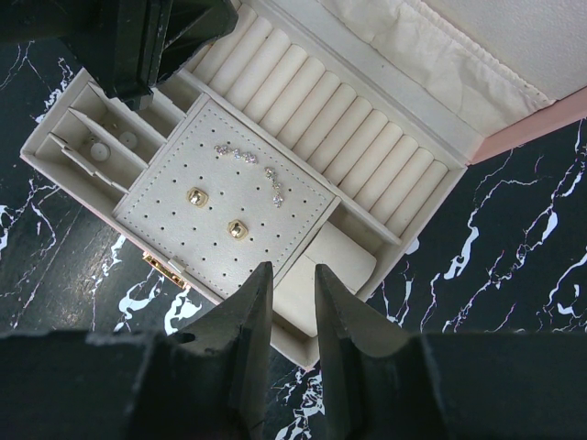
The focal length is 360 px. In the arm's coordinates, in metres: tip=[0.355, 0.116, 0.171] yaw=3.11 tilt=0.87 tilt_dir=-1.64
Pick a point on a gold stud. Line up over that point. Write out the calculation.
Gold stud: pixel (196, 196)
Where the gripper would land: (288, 253)
Error right in the image ≈ -0.057 m
Error up in the image ≈ 0.036 m
Image right, in the arm's axes = (cos(yaw), sin(yaw)) = (cos(3.11), sin(3.11)) = (-1.000, 0.032)
Image up, in the arm's axes = (-sin(yaw), cos(yaw)) = (-0.032, -1.000)
Move = error right × image right + error up × image up = -0.057 × (-1.000, 0.032) + 0.036 × (-0.032, -1.000) = (0.056, -0.038) m
Target = tip + move = (0.355, 0.116) + (0.056, -0.038) = (0.411, 0.078) m
Length of the move = √(0.056² + (-0.038)²) = 0.068 m
Lined up before the move (within 0.02 m)? 0.068 ≥ 0.02, so no
